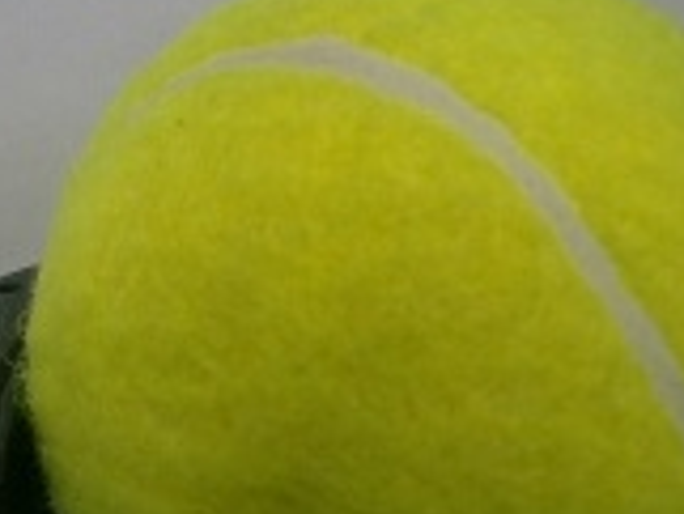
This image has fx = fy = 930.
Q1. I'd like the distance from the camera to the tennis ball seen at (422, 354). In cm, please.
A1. Approximately 4.5 cm.

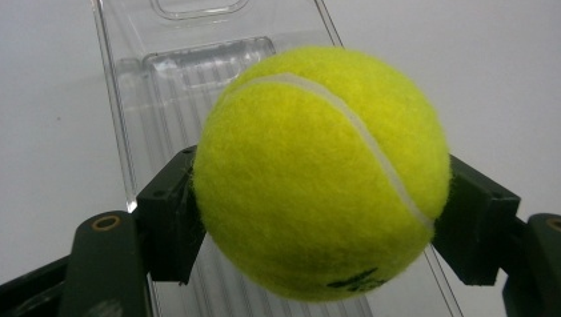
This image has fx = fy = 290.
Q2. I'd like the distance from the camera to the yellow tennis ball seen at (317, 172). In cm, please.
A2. Approximately 4.5 cm.

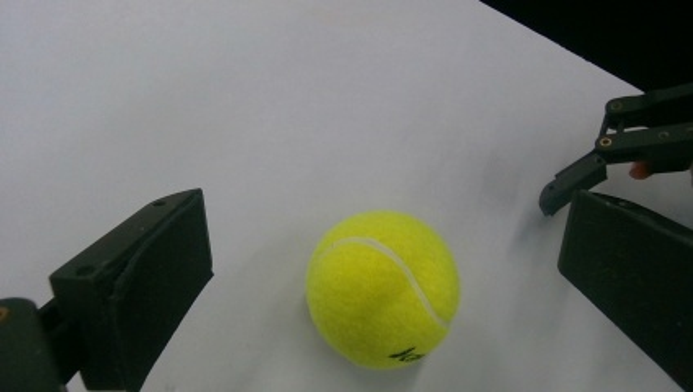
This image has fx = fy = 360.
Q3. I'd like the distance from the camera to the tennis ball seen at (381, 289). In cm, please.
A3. Approximately 12.7 cm.

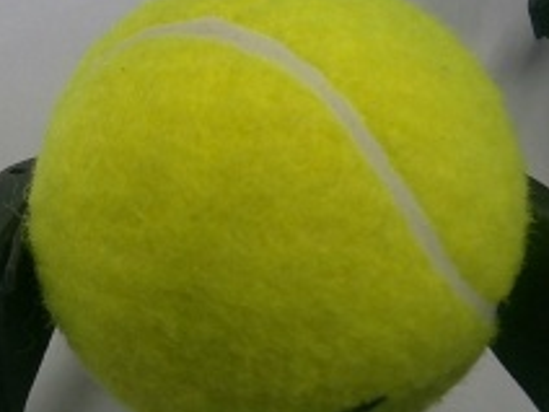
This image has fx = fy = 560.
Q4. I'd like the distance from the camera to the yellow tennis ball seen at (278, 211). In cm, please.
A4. Approximately 4.6 cm.

